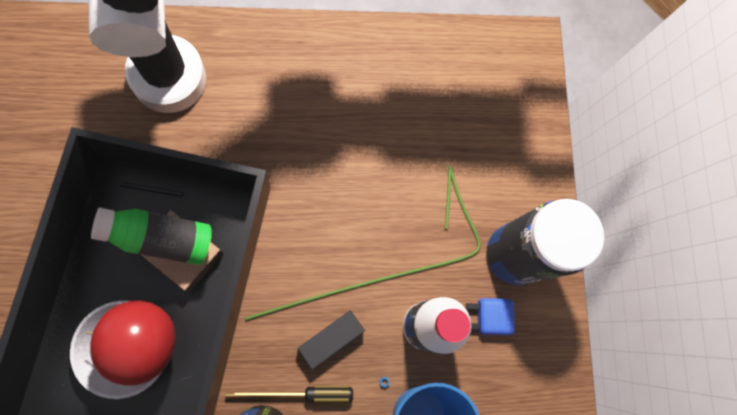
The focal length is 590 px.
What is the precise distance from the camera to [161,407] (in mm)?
619

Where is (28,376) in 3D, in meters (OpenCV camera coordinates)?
(-0.350, 0.174, 0.609)

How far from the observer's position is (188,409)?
62.1cm

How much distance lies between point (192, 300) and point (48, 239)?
6.10 inches

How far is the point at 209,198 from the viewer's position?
26.30 inches

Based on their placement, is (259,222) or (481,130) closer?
(259,222)

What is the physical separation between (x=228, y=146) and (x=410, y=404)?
354 mm

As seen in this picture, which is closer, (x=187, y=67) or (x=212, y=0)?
(x=187, y=67)

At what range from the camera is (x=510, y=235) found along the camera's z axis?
0.603 metres

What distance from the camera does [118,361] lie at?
1.757ft

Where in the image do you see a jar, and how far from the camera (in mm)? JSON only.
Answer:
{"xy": [546, 243], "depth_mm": 538}

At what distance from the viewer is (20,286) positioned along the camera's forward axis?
562mm

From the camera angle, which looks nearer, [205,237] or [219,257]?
[205,237]

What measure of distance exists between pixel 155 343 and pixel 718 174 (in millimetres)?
644

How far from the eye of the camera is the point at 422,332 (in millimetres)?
564

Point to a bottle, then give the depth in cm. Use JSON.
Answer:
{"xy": [438, 325], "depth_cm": 53.2}

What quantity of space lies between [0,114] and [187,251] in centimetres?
29.3

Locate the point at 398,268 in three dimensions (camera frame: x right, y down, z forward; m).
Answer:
(0.034, 0.069, 0.675)

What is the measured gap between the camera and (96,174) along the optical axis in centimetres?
66.2

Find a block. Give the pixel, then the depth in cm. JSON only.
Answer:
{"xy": [331, 339], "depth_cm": 62.9}
